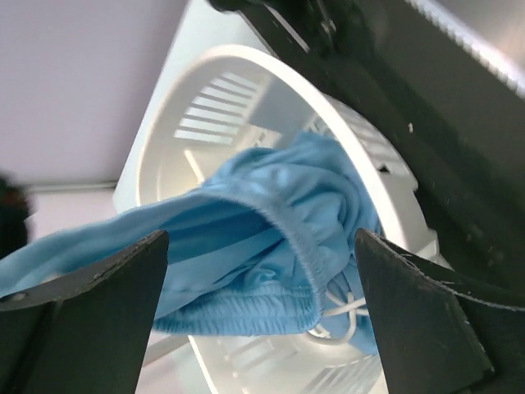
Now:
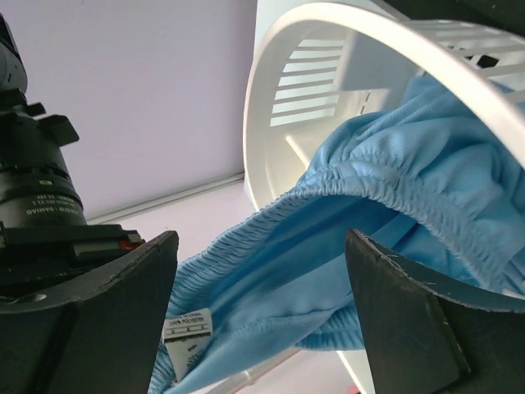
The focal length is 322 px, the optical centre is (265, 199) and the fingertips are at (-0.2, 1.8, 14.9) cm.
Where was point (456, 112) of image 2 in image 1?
[324, 166]
